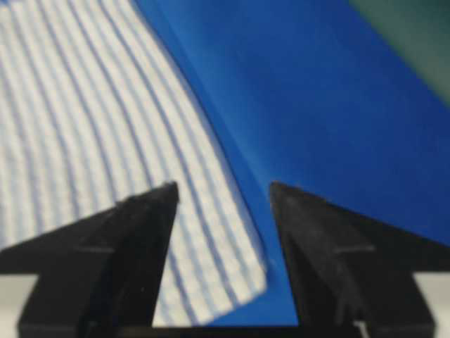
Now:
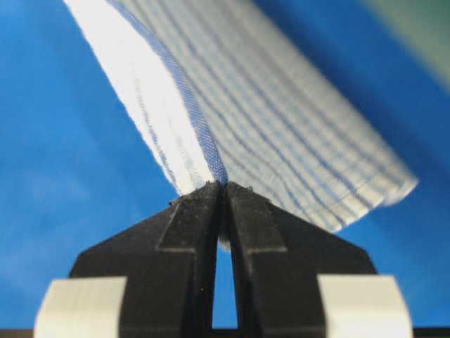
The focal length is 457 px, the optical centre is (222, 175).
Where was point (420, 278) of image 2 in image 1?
out of view
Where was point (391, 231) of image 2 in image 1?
hidden
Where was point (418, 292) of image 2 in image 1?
out of view
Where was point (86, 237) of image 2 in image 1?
hidden
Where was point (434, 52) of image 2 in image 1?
out of view
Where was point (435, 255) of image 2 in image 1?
out of view
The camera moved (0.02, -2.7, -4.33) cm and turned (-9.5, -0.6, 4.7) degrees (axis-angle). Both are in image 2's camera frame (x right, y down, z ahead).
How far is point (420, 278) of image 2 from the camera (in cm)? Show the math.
Match in image 1: out of view, so can't triangulate
Depth by eye ≈ 31.9 cm
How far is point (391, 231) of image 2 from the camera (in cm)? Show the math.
Match in image 1: hidden, so can't triangulate
Depth by eye ≈ 33.3 cm
